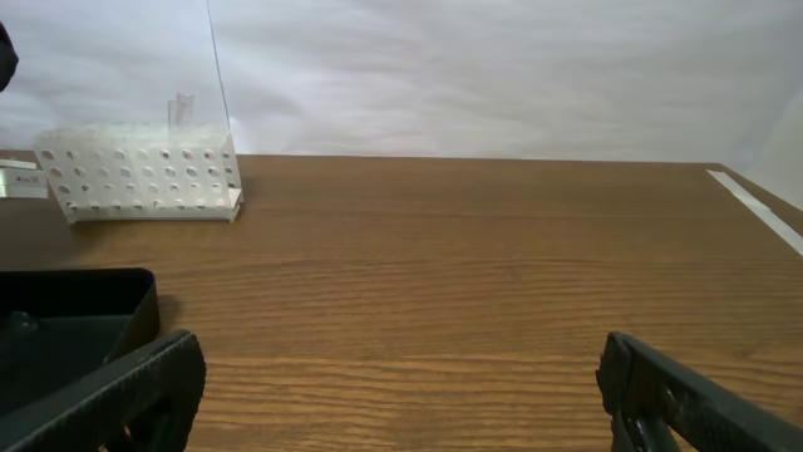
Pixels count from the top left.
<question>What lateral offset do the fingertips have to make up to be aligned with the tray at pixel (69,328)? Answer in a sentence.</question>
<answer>Centering the tool tip on the tray at pixel (69,328) calls for a sideways translation of 26.2 cm left.</answer>
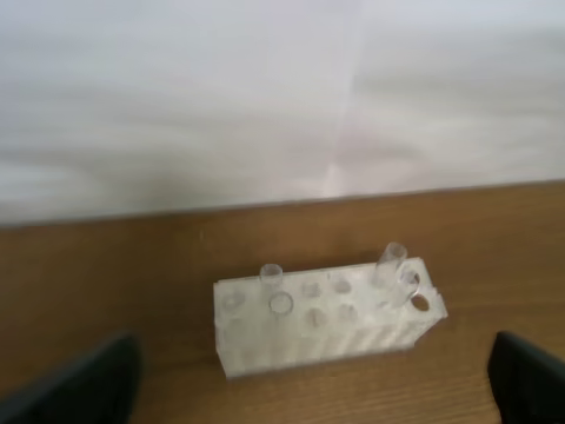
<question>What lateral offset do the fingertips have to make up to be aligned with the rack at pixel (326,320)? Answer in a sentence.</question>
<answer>Centering the tool tip on the rack calls for a sideways translation of 0.1 cm right.</answer>
